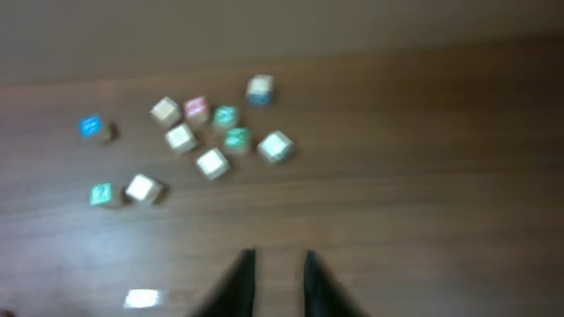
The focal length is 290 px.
**Question:** Not the length, the width: how wide is the green-printed cube at (238,136)? Reply in plain English.
**Answer:** Something like 4 cm.

